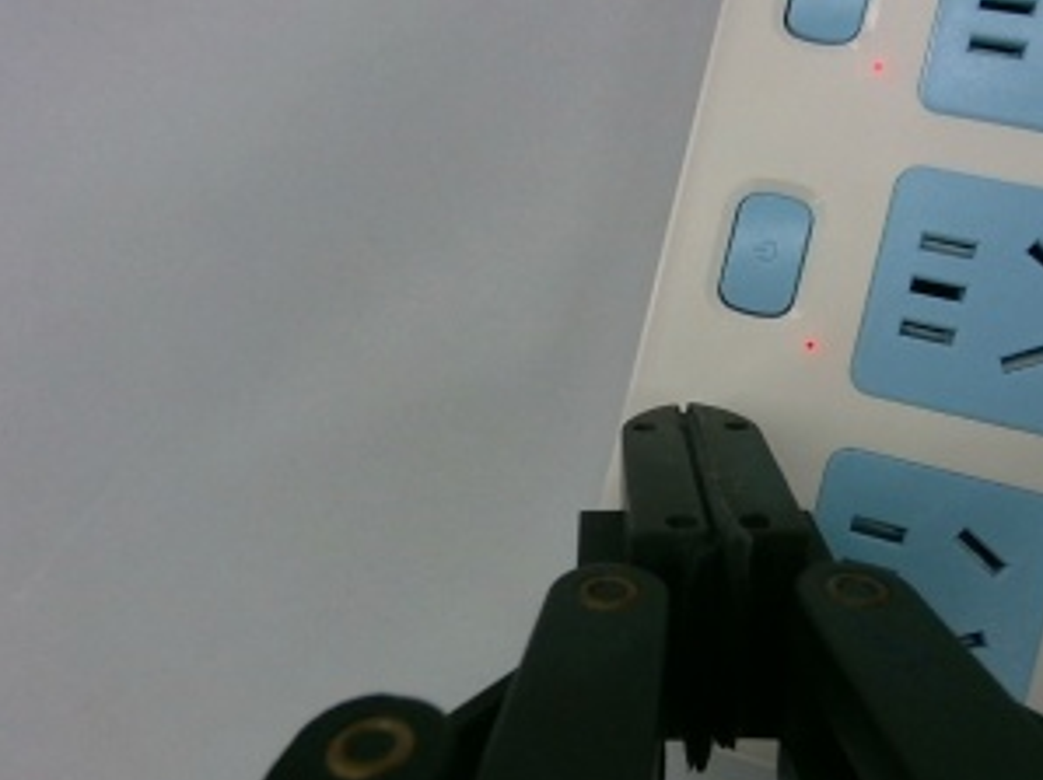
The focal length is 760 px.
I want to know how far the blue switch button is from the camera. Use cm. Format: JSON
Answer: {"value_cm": 11.5}
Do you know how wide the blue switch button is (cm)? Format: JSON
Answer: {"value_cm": 1.0}
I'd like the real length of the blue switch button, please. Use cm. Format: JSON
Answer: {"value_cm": 1.8}
